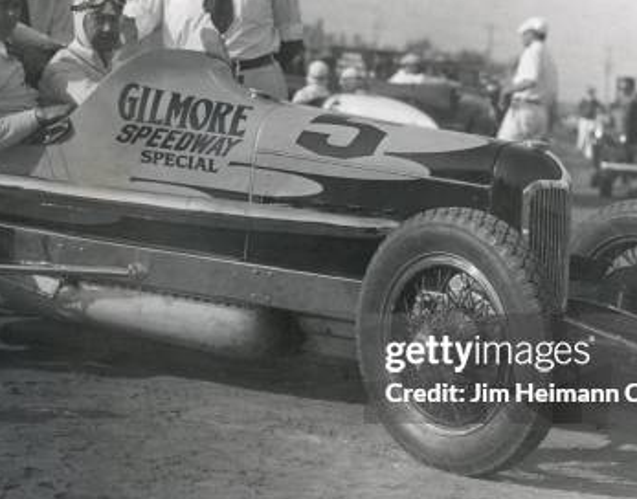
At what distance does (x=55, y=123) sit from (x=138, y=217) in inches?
22.4

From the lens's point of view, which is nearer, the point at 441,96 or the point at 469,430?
the point at 469,430

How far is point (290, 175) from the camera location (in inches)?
195

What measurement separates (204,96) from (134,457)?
1528 mm

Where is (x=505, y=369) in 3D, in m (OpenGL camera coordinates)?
(0.61, -0.39, -4.29)

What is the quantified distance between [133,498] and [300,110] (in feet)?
5.88

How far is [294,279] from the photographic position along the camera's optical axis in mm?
4907

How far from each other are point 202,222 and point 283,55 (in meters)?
1.72

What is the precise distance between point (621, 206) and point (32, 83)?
2705 mm

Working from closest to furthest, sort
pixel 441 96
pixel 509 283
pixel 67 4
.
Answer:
pixel 509 283, pixel 67 4, pixel 441 96

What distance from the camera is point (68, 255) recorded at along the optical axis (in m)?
5.38

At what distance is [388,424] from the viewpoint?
15.0 feet

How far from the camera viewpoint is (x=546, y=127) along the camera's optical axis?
38.8 ft

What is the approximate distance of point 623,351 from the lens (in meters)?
4.91

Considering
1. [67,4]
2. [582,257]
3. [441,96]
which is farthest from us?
[441,96]

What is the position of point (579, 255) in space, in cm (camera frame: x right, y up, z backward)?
(110, -3, -552)

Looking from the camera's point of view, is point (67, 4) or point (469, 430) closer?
point (469, 430)

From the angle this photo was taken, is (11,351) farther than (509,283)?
Yes

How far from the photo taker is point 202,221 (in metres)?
5.09

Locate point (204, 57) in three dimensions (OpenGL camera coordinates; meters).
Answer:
(-0.47, 0.78, -5.27)

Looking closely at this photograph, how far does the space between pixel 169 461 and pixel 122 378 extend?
1.16m

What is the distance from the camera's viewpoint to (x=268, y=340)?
16.4ft

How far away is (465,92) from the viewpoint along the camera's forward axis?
2171cm
